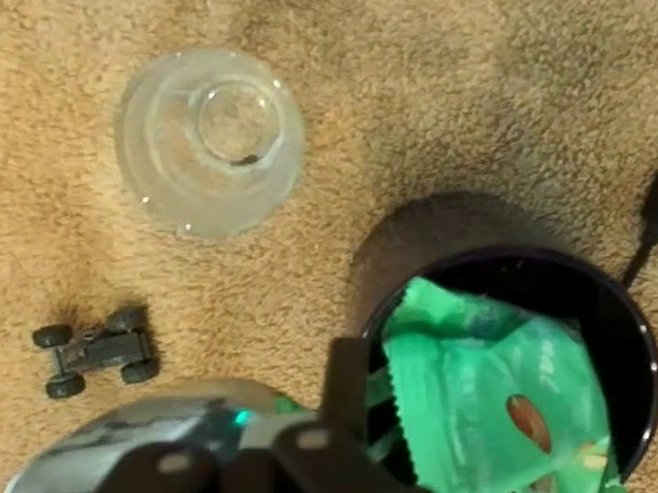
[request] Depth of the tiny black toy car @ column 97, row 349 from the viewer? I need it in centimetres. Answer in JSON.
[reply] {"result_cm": 30}
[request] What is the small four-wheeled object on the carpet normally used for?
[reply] Playing with
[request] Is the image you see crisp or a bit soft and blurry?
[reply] A bit soft and blurry
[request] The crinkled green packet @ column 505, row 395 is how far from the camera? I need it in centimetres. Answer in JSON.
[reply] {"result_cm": 19}
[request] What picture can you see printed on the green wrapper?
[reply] A brown, almond-like nut
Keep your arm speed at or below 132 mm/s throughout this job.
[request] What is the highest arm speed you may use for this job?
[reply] 132 mm/s
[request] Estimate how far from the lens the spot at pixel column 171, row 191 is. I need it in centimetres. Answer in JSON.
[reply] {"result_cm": 25}
